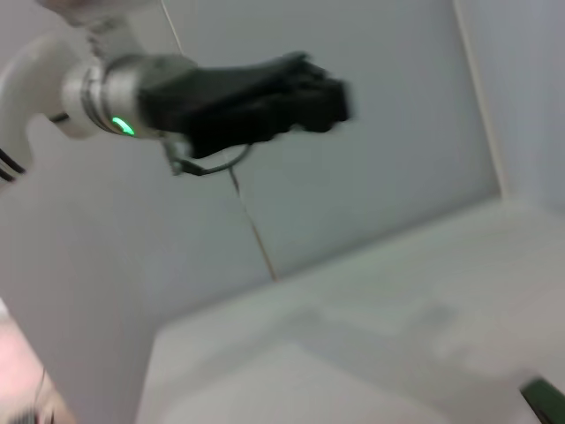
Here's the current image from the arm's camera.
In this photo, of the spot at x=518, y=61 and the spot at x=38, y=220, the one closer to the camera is the spot at x=518, y=61.
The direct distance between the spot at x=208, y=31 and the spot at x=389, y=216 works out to 0.395 m.
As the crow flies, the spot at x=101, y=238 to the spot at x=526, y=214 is 0.630 m.
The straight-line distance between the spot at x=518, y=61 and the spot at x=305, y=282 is 0.422 m.
